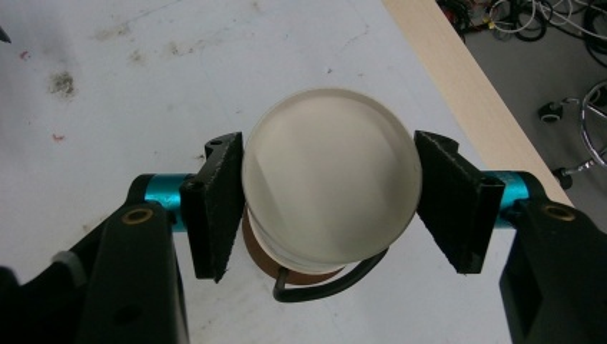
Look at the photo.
> From this vantage point, how far off is pixel [95, 23]? Roughly is fine.
About 32cm.
> Depth ordering question: pixel [178, 214] in front of pixel [35, 168] relative to the camera? Yes or no?
Yes.
> Estimate the camera's range to pixel [39, 141]. Roughly is fine.
About 29cm.
> the depth at pixel [473, 291]? Roughly is fine.
About 28cm.
